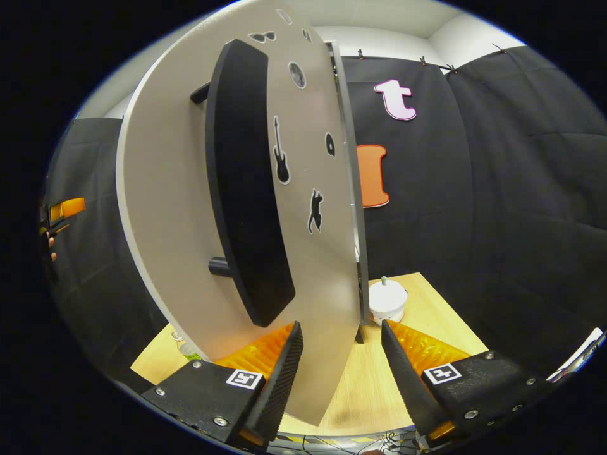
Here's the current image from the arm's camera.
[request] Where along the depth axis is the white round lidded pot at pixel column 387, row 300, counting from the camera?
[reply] Around 53.6 cm.
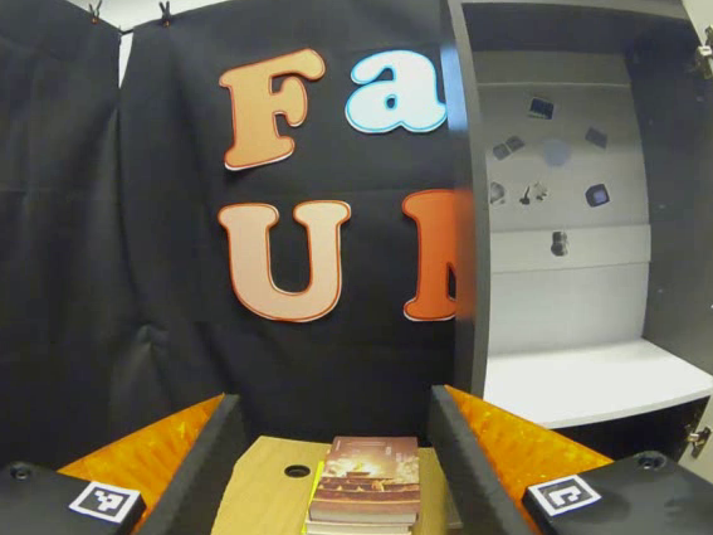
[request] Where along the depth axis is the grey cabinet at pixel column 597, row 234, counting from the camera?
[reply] Around 63.8 cm.
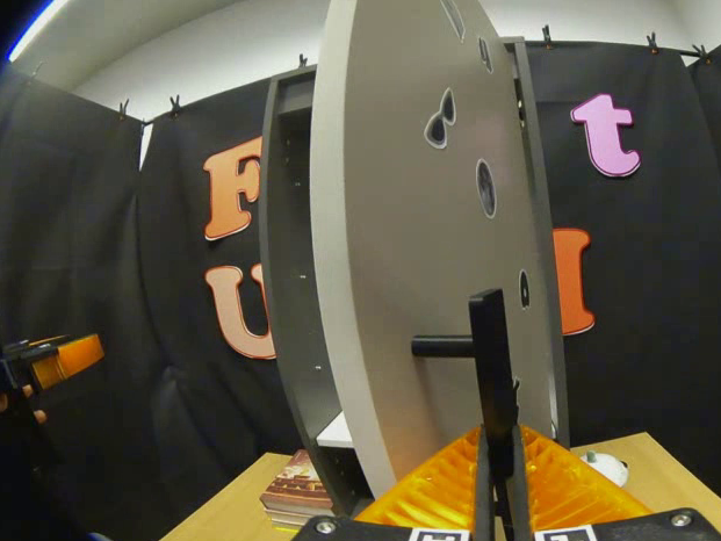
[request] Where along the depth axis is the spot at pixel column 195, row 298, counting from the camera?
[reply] Around 98.9 cm.
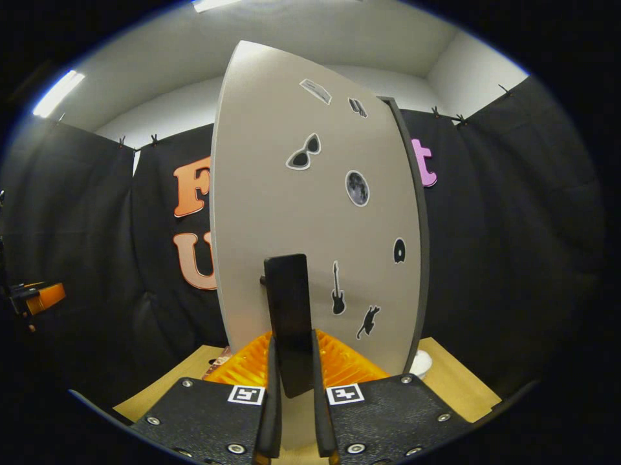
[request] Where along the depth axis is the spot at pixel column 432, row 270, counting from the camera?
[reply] Around 77.4 cm.
